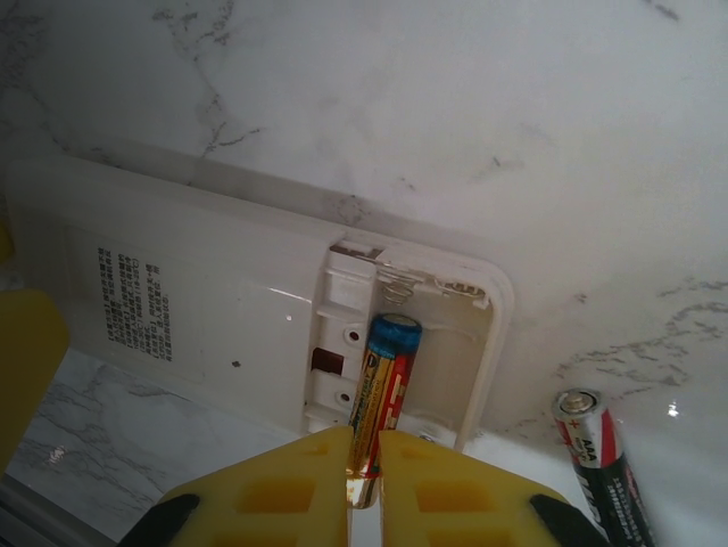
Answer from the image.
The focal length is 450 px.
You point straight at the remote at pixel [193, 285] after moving 4 centimeters to the left and 3 centimeters up.
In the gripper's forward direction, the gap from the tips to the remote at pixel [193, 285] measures 2 centimeters.
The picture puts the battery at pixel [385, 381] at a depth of 9 centimeters.
